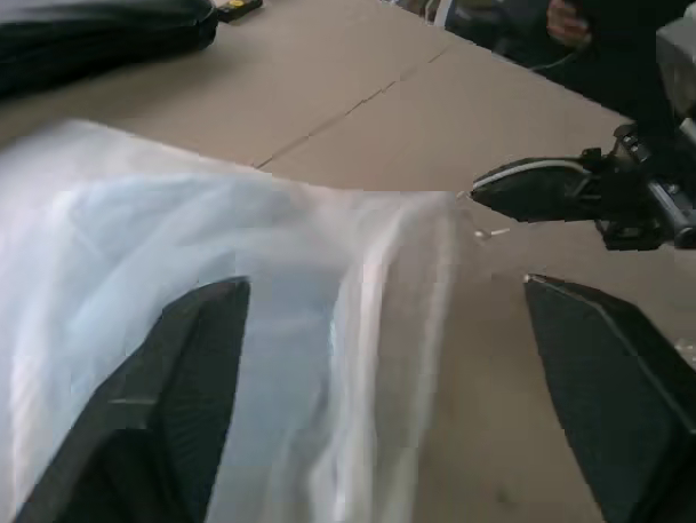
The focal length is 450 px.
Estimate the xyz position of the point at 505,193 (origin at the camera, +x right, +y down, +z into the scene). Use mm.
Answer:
(82, -35, 235)

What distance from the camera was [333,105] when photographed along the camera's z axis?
39.1 cm

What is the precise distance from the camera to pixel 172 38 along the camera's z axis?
375 millimetres

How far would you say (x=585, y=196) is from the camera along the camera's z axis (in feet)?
0.730

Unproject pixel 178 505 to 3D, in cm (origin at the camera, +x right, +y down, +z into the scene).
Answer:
(-2.5, 3.5, 6.4)

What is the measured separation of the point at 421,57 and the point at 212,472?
528 millimetres

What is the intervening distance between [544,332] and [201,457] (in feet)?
0.233

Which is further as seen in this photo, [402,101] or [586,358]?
[402,101]

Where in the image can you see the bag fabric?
(266,334)

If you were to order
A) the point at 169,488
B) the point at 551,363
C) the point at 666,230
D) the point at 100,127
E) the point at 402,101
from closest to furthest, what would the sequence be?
1. the point at 169,488
2. the point at 551,363
3. the point at 666,230
4. the point at 100,127
5. the point at 402,101

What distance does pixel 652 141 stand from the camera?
0.674ft

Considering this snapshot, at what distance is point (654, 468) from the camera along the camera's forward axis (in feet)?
0.200

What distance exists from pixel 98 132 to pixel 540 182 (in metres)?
0.261

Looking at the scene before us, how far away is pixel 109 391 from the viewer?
0.196 feet

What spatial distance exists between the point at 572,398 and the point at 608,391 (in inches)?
0.46

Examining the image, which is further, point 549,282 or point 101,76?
point 101,76

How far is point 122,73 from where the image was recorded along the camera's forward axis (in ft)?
1.145

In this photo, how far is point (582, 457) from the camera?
78mm
